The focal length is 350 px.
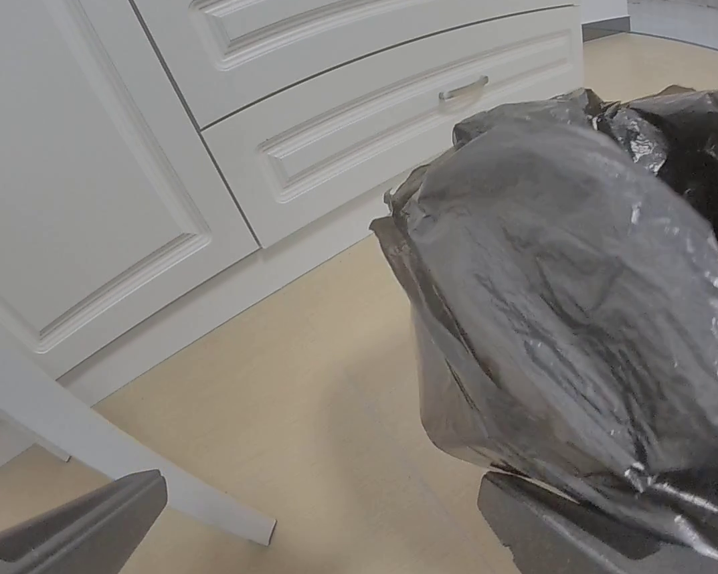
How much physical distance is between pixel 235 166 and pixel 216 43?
0.147 m

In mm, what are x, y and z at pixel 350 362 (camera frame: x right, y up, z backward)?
(-9, -89, -400)

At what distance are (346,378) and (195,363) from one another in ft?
0.770

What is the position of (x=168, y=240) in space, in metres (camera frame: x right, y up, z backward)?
(-0.239, 0.062, -0.397)

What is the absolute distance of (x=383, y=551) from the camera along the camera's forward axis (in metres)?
0.241

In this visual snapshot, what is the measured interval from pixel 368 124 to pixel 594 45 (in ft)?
5.409

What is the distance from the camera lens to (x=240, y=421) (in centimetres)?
37.3

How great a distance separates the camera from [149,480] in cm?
7.1

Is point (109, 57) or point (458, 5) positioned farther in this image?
point (458, 5)

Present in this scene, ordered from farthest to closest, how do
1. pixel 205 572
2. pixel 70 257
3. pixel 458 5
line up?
pixel 458 5 > pixel 70 257 > pixel 205 572

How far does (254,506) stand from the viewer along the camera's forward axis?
0.294 meters

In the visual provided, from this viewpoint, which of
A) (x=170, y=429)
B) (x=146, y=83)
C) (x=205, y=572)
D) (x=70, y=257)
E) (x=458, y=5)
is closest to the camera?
(x=205, y=572)

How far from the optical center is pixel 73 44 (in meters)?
0.238

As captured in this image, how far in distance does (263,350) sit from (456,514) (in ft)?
1.006

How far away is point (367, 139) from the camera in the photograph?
0.477m

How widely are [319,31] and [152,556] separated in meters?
0.628

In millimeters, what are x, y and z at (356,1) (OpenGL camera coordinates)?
(5, 359, -367)

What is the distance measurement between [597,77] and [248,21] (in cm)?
118.8

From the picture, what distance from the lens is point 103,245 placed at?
353 millimetres

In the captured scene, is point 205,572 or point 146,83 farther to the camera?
point 146,83

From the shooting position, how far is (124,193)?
1.121 ft

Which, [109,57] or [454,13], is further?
[454,13]

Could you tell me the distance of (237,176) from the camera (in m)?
0.407
